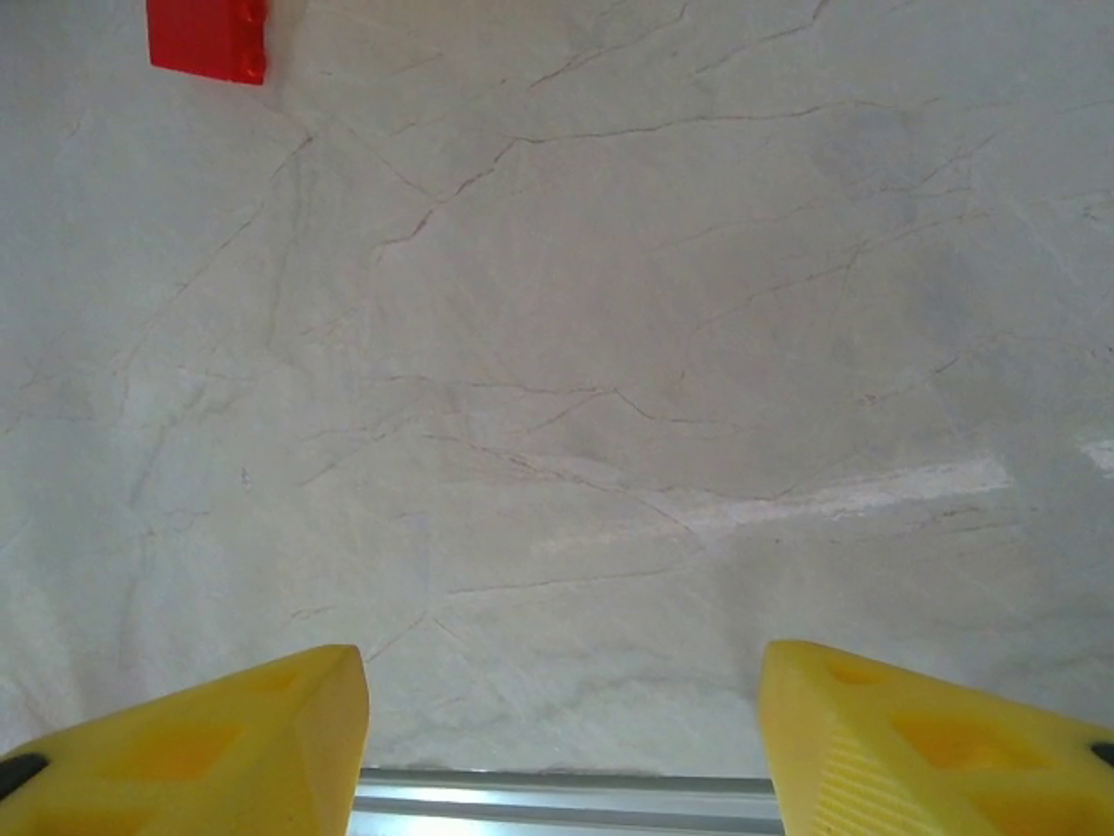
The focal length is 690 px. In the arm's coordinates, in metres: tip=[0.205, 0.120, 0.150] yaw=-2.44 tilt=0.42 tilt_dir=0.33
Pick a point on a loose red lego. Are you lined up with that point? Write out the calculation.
Loose red lego: pixel (208, 39)
Spot straight below the gripper: (728, 403)
Gap right in the image ≈ -0.178 m
Gap up in the image ≈ 0.118 m
Image right, in the arm's axes = (cos(yaw), sin(yaw)) = (cos(-2.44), sin(-2.44)) = (-0.764, -0.645)
Image up, in the arm's axes = (-sin(yaw), cos(yaw)) = (0.645, -0.764)
Move = gap right × image right + gap up × image up = -0.178 × (-0.764, -0.645) + 0.118 × (0.645, -0.764) = (0.212, 0.025) m
Goal = tip + move = (0.205, 0.120) + (0.212, 0.025) = (0.417, 0.145) m
Distance to move = √(0.212² + 0.025²) = 0.213 m
Lined up (within 0.02 m)? 0.213 ≥ 0.02, so no
